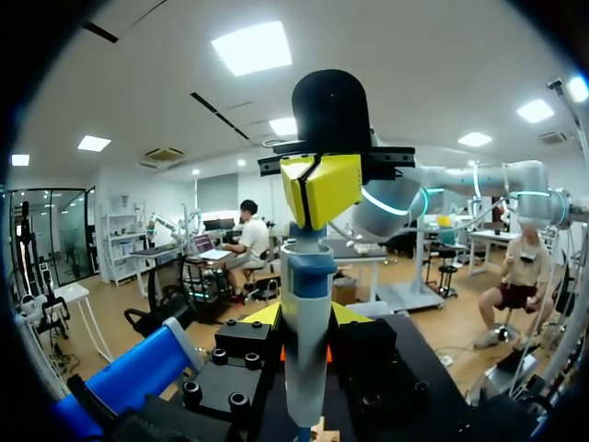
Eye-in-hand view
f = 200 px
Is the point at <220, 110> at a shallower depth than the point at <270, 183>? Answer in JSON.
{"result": true}
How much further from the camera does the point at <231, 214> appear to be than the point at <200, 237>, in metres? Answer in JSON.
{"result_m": 3.47}
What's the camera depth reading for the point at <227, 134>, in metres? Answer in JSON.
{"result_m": 2.96}
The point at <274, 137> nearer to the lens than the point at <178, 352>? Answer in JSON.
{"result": false}
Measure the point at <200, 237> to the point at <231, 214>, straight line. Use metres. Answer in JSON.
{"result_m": 3.63}
